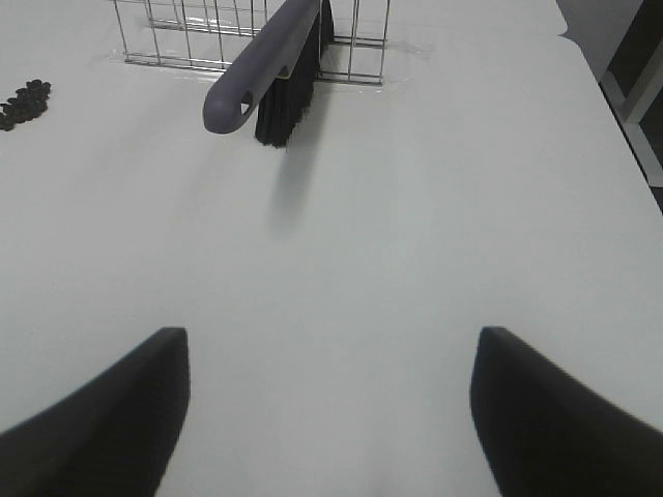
The point at (323, 162) has a depth from the camera of 0.50 metres.
Along the camera's viewing axis, the point at (542, 15) is 0.72 metres out.
From the camera's viewpoint, the farther of the point at (287, 71) and the point at (392, 440) is the point at (287, 71).
Of the two, the point at (197, 316) and the point at (626, 92), the farther is the point at (626, 92).
The point at (638, 338) appears at a camera distance of 0.38 metres.
